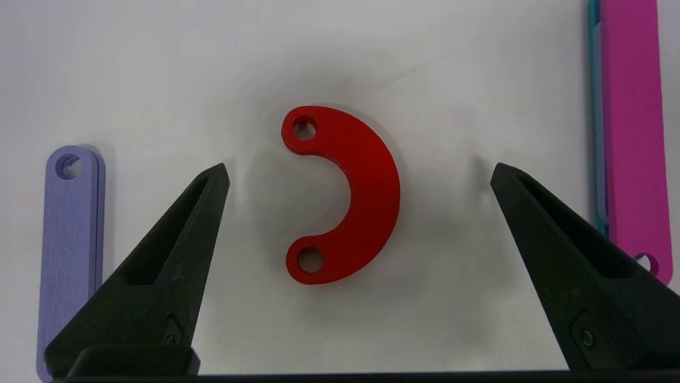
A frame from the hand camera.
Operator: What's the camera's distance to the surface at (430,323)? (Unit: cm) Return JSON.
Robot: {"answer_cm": 13.1}
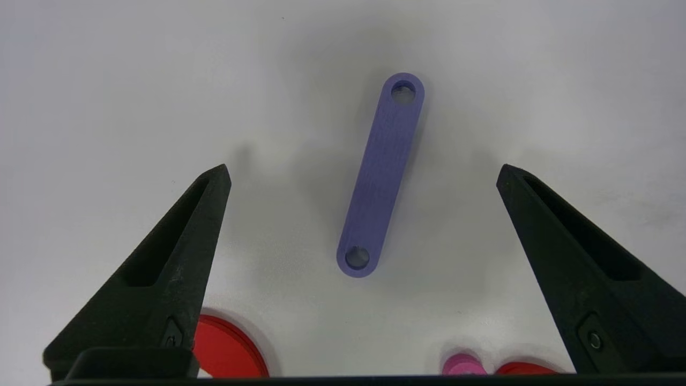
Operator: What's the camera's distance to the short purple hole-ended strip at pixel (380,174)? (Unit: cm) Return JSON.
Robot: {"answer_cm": 14.4}
